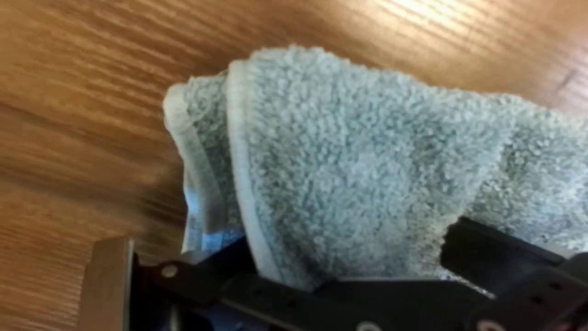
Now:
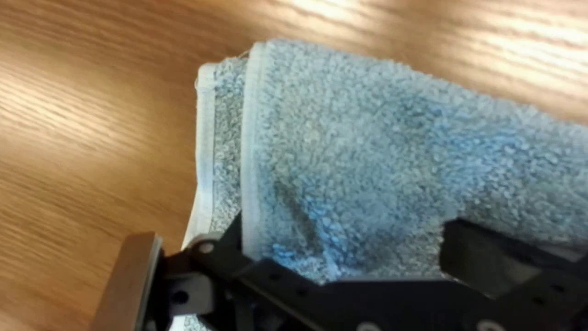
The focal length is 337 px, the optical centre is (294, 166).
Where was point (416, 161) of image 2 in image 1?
moved
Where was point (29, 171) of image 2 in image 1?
out of view
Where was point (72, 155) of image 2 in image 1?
out of view
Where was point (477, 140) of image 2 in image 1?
moved
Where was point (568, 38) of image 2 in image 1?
out of view
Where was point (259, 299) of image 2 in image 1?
on the gripper
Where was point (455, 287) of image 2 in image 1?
on the gripper
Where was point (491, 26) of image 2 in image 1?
out of view
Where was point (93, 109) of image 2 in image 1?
out of view
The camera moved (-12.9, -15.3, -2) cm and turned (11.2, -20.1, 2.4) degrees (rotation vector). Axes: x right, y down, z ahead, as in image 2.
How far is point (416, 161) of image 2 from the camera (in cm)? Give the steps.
In image 1: it moved, so can't triangulate
Depth by eye ≈ 12.4 cm
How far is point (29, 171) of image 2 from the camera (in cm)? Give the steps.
In image 1: out of view, so can't triangulate
Depth by eye ≈ 18.5 cm
